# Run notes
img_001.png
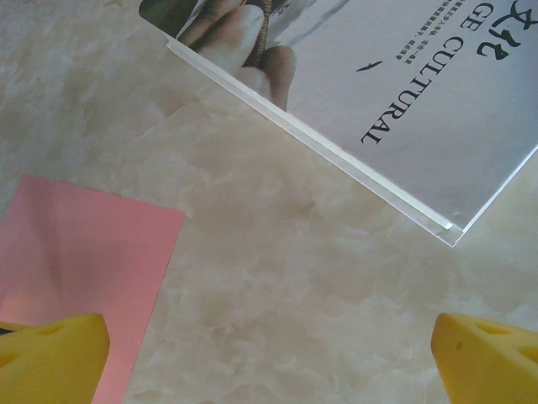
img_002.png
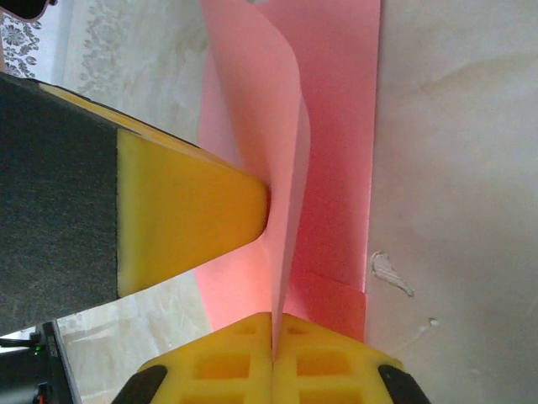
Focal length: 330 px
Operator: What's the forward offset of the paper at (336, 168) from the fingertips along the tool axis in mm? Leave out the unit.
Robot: 21
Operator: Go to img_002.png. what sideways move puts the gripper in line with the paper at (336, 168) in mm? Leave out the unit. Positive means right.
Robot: +19
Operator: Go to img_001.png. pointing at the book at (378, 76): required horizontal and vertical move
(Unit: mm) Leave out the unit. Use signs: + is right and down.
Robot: [+54, -59]
